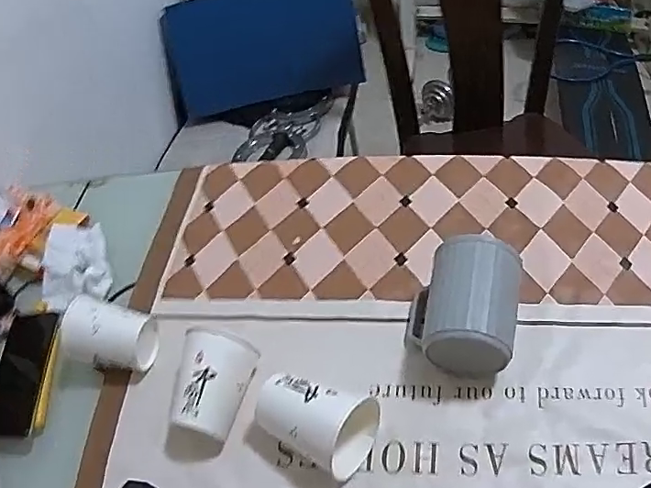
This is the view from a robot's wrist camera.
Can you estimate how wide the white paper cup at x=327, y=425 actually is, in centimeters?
approx. 5.8 cm
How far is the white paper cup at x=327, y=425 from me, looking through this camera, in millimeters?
approx. 410 mm
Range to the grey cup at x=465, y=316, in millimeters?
approx. 441 mm
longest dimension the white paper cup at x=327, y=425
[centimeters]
approx. 10.3 cm
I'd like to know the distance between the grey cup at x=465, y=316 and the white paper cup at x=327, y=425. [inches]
approx. 5.4 in
